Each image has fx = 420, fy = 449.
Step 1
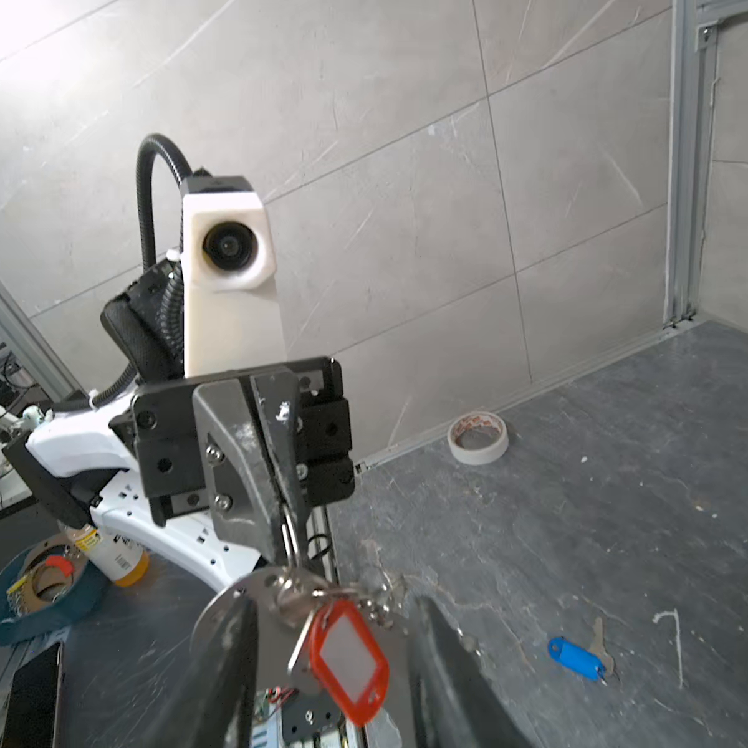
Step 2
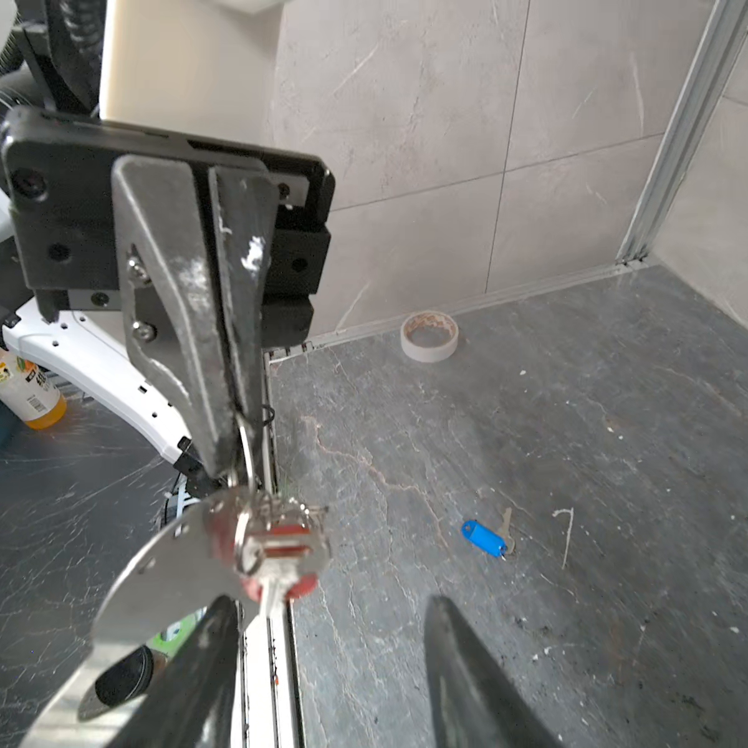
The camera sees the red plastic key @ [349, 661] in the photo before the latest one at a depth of 0.12 m.
